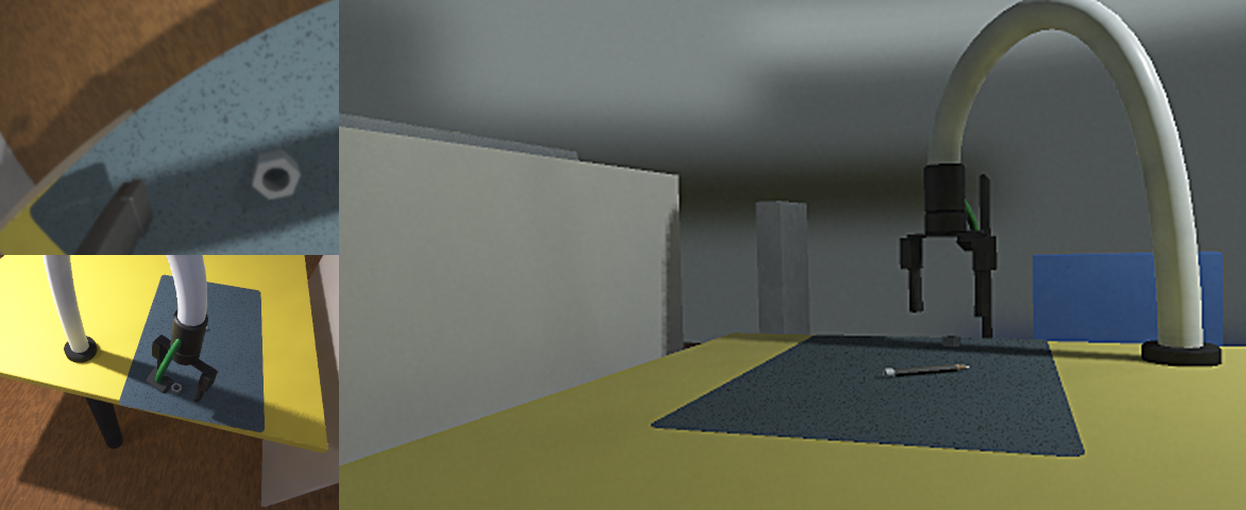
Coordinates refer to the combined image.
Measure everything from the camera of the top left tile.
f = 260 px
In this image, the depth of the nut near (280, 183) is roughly 146 millimetres.
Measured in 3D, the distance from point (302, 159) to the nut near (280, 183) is 21 millimetres.
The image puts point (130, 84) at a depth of 1004 millimetres.
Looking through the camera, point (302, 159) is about 142 millimetres away.
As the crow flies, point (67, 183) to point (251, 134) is 154 millimetres.
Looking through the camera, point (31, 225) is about 252 millimetres away.
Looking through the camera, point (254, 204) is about 164 millimetres away.
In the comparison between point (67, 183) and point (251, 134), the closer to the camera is point (251, 134).
